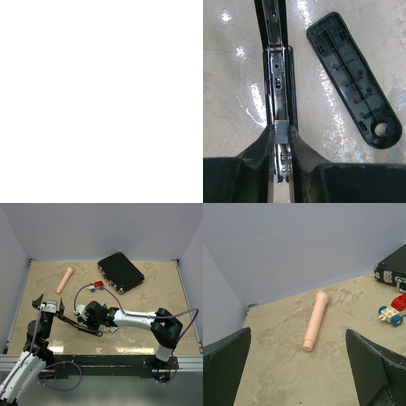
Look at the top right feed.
In the real world, how wide is the black oblong plastic cover @ <354, 105>? about 4.0cm
Length of the black oblong plastic cover @ <354, 105> (longest side)? about 15.8cm
How much is the distance from the black oblong plastic cover @ <354, 105> to the staples @ <281, 132>? about 9.3cm
How far into the scene is the black oblong plastic cover @ <354, 105>, counting from the camera? about 19.0cm
